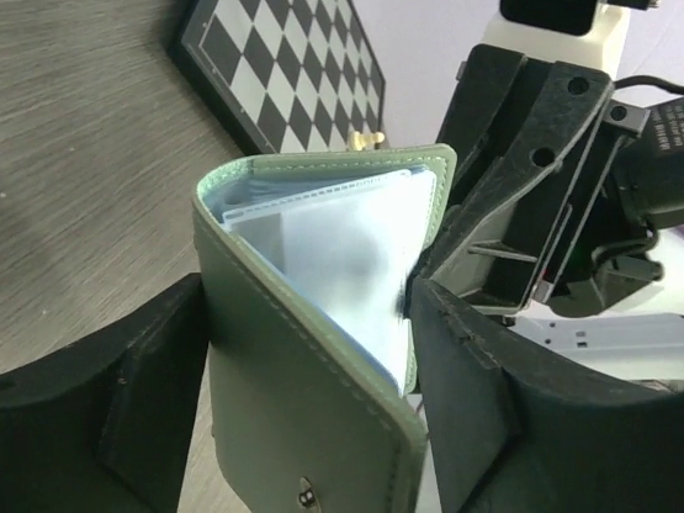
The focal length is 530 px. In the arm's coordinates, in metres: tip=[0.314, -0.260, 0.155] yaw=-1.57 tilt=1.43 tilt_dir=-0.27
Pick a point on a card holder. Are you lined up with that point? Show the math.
Card holder: at (317, 426)
Going straight down, the gripper lands at: (308, 284)
Error right in the image ≈ -0.031 m
Error up in the image ≈ -0.038 m
Image right, in the arm's axes = (cos(yaw), sin(yaw)) = (cos(-1.57), sin(-1.57)) = (0.001, -1.000)
Image up, in the arm's axes = (-sin(yaw), cos(yaw)) = (1.000, 0.001)
Move = error right × image right + error up × image up = -0.031 × (0.001, -1.000) + (-0.038) × (1.000, 0.001) = (-0.038, 0.031) m
Target = tip + move = (0.314, -0.260) + (-0.038, 0.031) = (0.276, -0.229) m
Length of the move = √((-0.038)² + 0.031²) = 0.049 m
Lined up (within 0.02 m)? 0.049 ≥ 0.02, so no
